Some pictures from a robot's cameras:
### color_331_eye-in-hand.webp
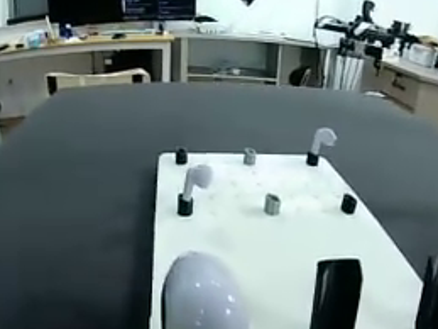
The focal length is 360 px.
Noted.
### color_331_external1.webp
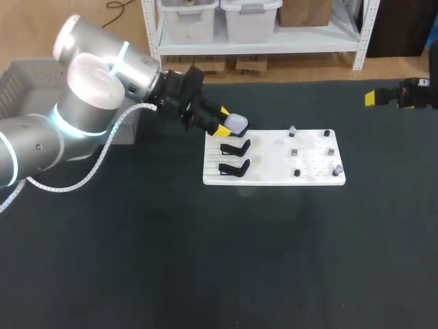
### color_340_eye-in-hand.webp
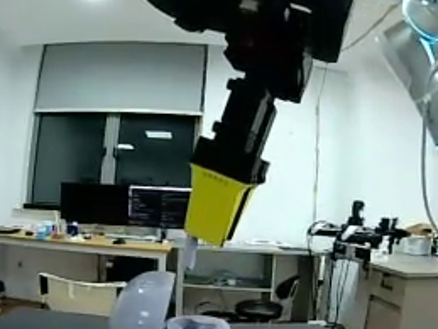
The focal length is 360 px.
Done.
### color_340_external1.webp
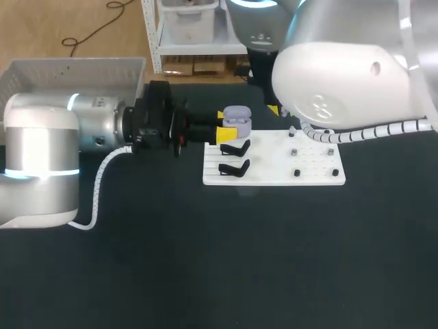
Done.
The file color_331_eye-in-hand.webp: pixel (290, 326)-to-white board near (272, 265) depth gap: 42 mm
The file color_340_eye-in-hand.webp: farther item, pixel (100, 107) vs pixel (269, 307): Pixel (100, 107)
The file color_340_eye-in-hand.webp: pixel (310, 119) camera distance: 3176 mm
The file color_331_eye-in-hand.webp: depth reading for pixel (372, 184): 319 mm
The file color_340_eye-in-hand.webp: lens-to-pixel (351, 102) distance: 3226 mm
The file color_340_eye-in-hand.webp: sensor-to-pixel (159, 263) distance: 2184 mm
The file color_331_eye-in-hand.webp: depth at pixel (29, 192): 268 mm
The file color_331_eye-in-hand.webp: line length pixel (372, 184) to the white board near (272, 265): 176 mm
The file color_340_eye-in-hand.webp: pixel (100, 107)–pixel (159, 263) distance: 1614 mm
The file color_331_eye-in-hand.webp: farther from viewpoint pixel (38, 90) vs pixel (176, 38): Pixel (38, 90)
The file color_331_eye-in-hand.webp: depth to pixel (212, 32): 2311 mm
